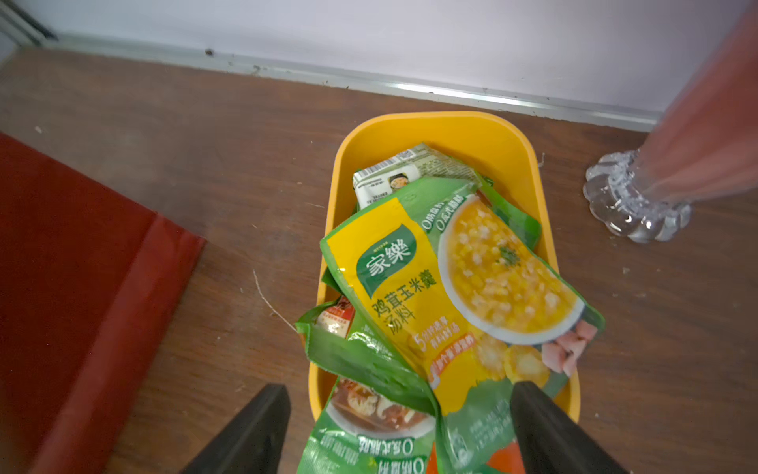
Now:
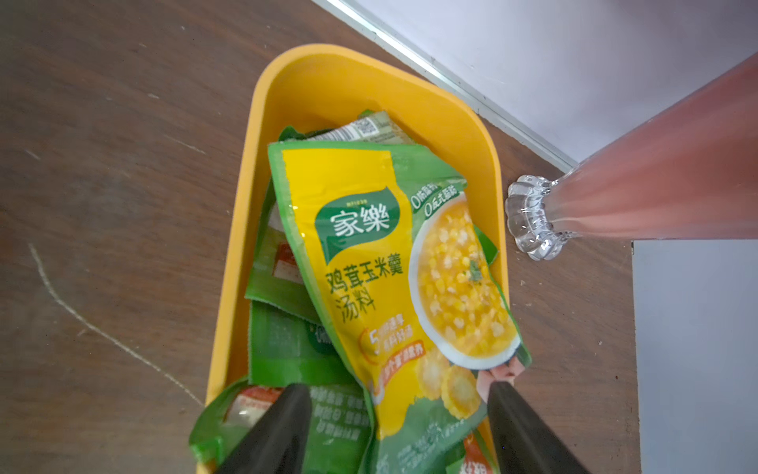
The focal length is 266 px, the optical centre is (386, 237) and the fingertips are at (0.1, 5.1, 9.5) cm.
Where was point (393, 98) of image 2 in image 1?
[430, 132]
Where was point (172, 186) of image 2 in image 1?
[308, 229]
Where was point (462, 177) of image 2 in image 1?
[470, 182]
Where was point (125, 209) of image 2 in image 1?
[288, 246]
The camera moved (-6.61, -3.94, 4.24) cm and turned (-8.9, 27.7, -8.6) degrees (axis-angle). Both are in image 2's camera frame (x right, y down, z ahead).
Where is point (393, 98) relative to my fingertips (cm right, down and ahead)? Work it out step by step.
Match in image 1: (430, 132)
Lens distortion: small
Corrected for the turn = (430, 132) rotated by (8.9, -27.7, 8.6) degrees = (317, 75)
Shift in x = 317 − 393 = -76 px
Pixels from centre = 317 − 386 = -69 px
Depth = (focal length × move right − pixels from centre × move ahead) / shift = (266 × (-6.61) − (-69) × 4.24) / (-76) = (-1758.26 − (-292.56)) / (-76) = -1465.7 / (-76) = 19.3 cm
Right of the camera ≈ 0.5 cm
Down from the camera ≈ -9.4 cm
From the fingertips = (right, down, depth) − fingertips = (0.5, -9.4, 19.3) − (0.1, 5.1, 9.5) = (0.4, -14.5, 9.8) cm
Between the fingers? no
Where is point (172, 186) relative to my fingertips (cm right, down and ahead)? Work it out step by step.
Match in image 1: (308, 229)
Lens distortion: small
Corrected for the turn = (308, 229) rotated by (8.9, -27.7, 8.6) degrees = (131, 148)
Shift in x = 131 − 172 = -41 px
Pixels from centre = 131 − 386 = -255 px
Depth = (focal length × move right − pixels from centre × move ahead) / shift = (266 × (-6.61) − (-255) × 4.24) / (-41) = (-1758.26 − (-1081.2)) / (-41) = -677.06 / (-41) = 16.5 cm
Right of the camera ≈ -13.4 cm
Down from the camera ≈ -3.0 cm
From the fingertips = (right, down, depth) − fingertips = (-13.4, -3.0, 16.5) − (0.1, 5.1, 9.5) = (-13.5, -8.1, 7.0) cm
Between the fingers? no
